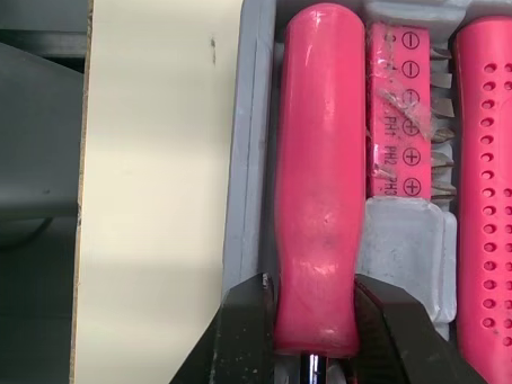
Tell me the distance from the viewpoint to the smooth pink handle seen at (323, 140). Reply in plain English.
Approximately 3.8 inches.
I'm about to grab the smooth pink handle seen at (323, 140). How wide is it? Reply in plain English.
That'd be about 0.8 inches.
